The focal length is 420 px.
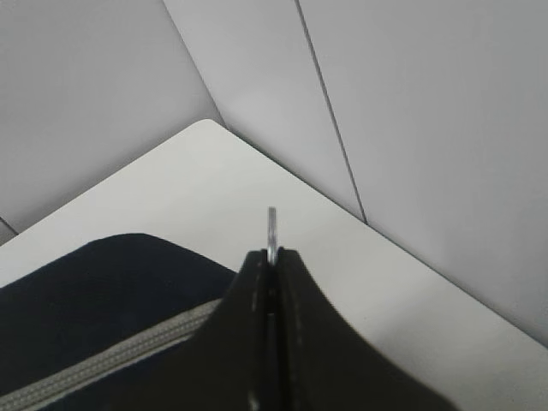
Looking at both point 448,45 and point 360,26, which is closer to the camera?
point 448,45

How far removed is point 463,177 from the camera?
0.24 m

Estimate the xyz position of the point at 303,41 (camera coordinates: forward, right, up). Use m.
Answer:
(0.314, 0.020, 0.110)

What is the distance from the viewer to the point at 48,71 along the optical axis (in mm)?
616

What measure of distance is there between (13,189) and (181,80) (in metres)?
0.32

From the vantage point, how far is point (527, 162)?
0.639ft

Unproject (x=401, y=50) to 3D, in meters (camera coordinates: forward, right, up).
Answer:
(0.224, 0.066, 0.074)

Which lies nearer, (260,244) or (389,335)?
(389,335)

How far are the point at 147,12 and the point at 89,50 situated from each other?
0.344 feet

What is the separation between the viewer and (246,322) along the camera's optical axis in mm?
81

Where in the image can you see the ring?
(272, 224)

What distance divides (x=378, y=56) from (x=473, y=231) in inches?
4.84

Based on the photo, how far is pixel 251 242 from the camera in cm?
44.7

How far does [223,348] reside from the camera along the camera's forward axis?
0.235 feet

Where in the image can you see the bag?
[86, 292]

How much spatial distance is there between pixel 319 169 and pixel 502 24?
288 mm

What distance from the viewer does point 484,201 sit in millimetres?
238

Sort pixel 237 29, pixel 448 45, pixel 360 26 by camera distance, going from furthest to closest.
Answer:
pixel 237 29
pixel 360 26
pixel 448 45

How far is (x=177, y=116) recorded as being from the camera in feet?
2.43
